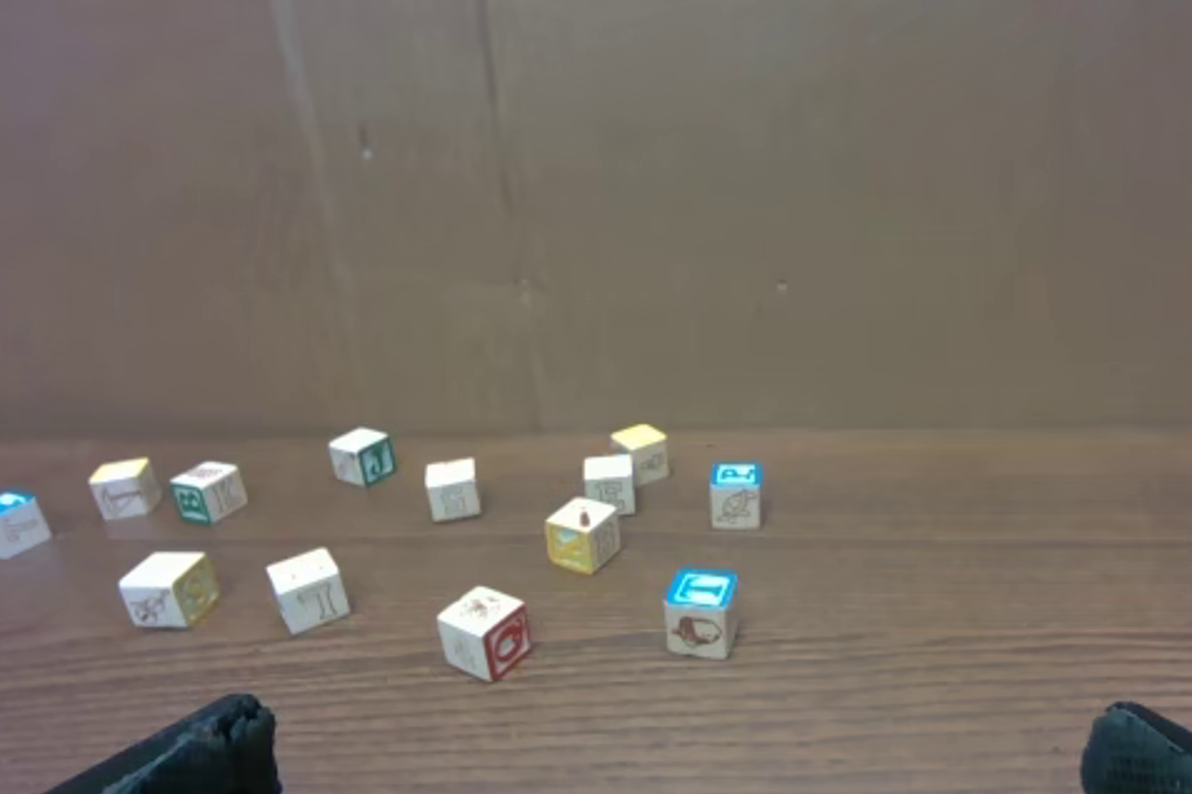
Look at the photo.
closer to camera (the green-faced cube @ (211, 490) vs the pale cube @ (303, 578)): the pale cube
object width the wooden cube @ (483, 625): 4 centimeters
